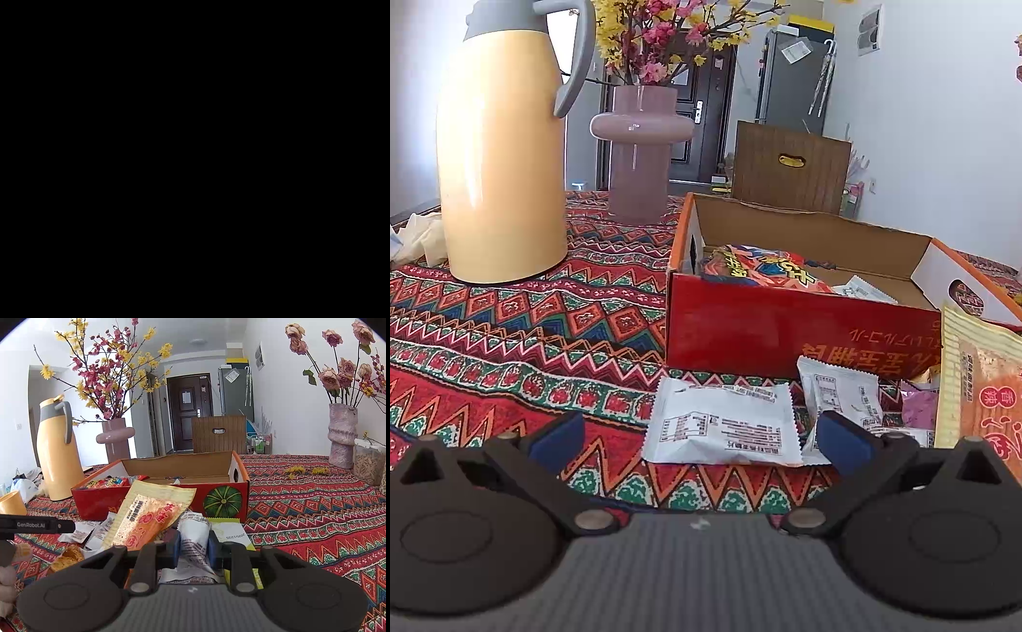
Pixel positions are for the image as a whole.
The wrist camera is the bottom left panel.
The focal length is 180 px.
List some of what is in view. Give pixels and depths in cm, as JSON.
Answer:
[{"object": "lime-green-edged white packet", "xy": [228, 535], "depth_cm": 21.6}, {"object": "tall yellow-and-orange snack pouch", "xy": [149, 513], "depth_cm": 20.5}, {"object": "white snack packet", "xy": [193, 535], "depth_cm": 12.5}]

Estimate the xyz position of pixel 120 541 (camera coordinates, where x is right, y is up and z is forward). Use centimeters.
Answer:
(-8.5, -5.7, 19.3)

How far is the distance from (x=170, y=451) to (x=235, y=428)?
3.594m

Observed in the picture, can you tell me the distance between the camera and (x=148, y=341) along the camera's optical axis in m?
2.605

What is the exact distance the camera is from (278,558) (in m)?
0.076

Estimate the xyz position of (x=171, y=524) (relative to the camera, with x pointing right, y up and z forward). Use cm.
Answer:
(-2.3, -3.4, 19.1)

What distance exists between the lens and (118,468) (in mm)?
468

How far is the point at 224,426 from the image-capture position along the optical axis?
118.2 cm

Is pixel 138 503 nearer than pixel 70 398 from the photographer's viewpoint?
Yes

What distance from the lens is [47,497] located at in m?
0.459

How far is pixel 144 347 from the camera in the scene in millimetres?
2755

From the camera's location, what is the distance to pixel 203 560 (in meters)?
0.114

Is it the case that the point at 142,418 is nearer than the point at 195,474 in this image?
No

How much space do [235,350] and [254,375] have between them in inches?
49.17

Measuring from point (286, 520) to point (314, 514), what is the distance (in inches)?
2.41

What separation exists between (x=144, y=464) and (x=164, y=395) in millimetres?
4266

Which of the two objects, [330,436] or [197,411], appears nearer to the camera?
[330,436]

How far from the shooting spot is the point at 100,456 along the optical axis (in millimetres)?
2782
